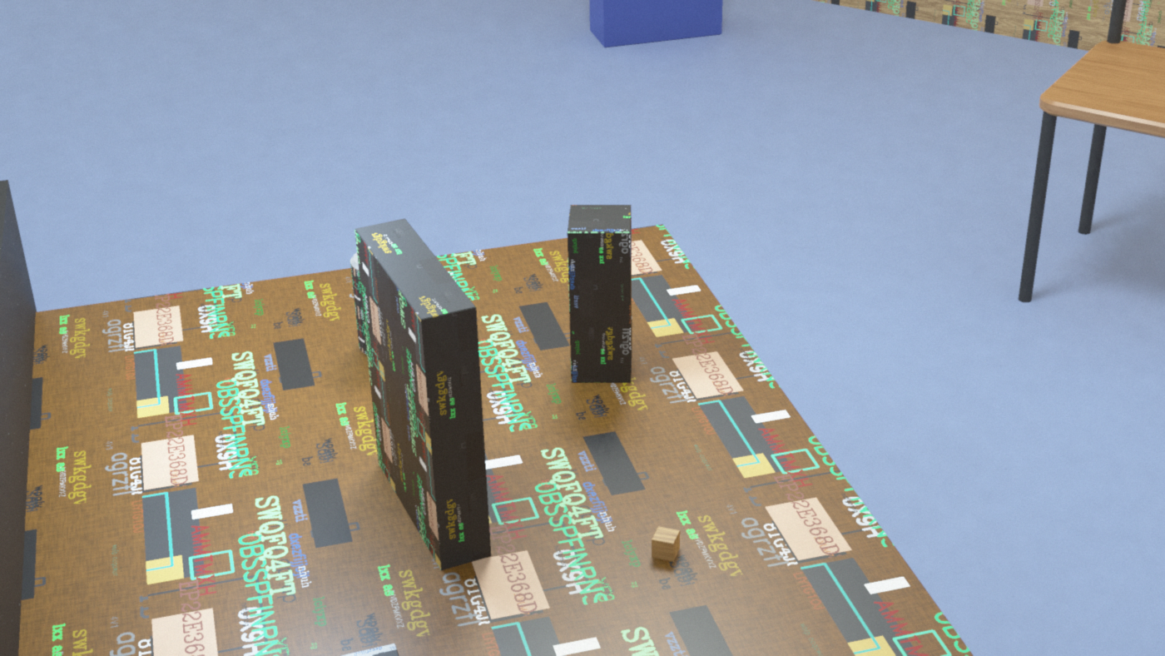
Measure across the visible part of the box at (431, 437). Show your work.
True span ≈ 33.2 cm
Edge pixels: (411, 227), (445, 569)
Apparent span = sqrt((445 - 411)^2 + (569 - 227)^2) = 344 px
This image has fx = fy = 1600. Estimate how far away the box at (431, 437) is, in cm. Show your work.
Distance = focal length * true span / apparent span = 1600 * 33.2 / 344 = 154.4 cm
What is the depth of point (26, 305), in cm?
191.5
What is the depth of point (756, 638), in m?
1.451
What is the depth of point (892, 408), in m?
3.064
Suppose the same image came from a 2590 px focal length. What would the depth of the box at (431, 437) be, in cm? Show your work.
Distance = focal length * true span / apparent span = 2590 * 33.2 / 344 = 250.0 cm
